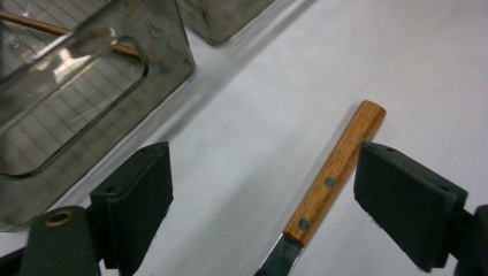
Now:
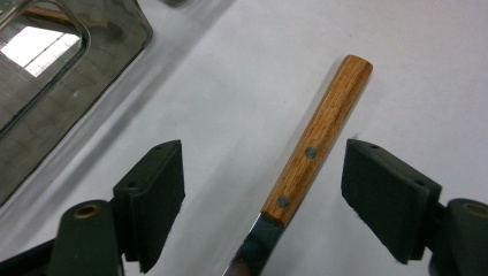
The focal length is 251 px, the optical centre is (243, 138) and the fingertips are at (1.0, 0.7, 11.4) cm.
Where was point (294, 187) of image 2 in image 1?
[314, 212]
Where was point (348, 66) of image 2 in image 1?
[364, 109]
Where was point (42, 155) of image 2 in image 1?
[89, 165]
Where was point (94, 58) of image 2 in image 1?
[146, 86]
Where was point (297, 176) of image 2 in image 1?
[317, 202]
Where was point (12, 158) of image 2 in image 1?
[65, 166]
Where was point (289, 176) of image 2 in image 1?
[310, 202]
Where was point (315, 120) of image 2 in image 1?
[335, 154]
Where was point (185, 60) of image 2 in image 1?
[221, 92]
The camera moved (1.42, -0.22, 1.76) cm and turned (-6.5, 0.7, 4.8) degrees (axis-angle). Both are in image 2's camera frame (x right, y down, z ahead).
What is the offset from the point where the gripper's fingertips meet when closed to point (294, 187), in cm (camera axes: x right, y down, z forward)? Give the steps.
Match in image 1: (314, 212)
Lens distortion: small
Corrected for the turn = (314, 212) rotated by (6.5, -0.7, -4.8) degrees = (314, 176)
Shift in x = 314 − 294 = 20 px
Pixels from centre = 314 − 243 = 71 px
Depth = (focal length × move right − pixels from centre × move ahead) / shift = (251 × 1.42 − 71 × 1.76) / 20 = (356.42 − 124.96) / 20 = 231.46 / 20 = 11.6 cm
Right of the camera = (x − centre x) × depth / focal length = (294 − 243) × 11.6 / 251 = 2.4 cm
Down from the camera = (y − centre y) × depth / focal length = (187 − 138) × 11.6 / 251 = 2.3 cm
From the fingertips = (right, down, depth) − fingertips = (2.4, 2.3, 11.6) − (1.0, 0.7, 11.4) = (1.4, 1.6, 0.2) cm
If I closed now, would that point be between the fingertips? maybe
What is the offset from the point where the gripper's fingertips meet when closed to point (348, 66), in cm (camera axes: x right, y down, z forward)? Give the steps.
Match in image 1: (364, 109)
Lens distortion: small
Corrected for the turn = (364, 109) rotated by (6.5, -0.7, -4.8) degrees = (359, 70)
Shift in x = 359 − 348 = 11 px
Pixels from centre = 359 − 243 = 116 px
Depth = (focal length × move right − pixels from centre × move ahead) / shift = (251 × 1.42 − 116 × 1.76) / 11 = (356.42 − 204.16) / 11 = 152.26 / 11 = 13.8 cm
Right of the camera = (x − centre x) × depth / focal length = (348 − 243) × 13.8 / 251 = 5.8 cm
Down from the camera = (y − centre y) × depth / focal length = (66 − 138) × 13.8 / 251 = -4.0 cm
From the fingertips = (right, down, depth) − fingertips = (5.8, -4.0, 13.8) − (1.0, 0.7, 11.4) = (4.8, -4.7, 2.4) cm
If I closed now, would that point be between the fingertips? no
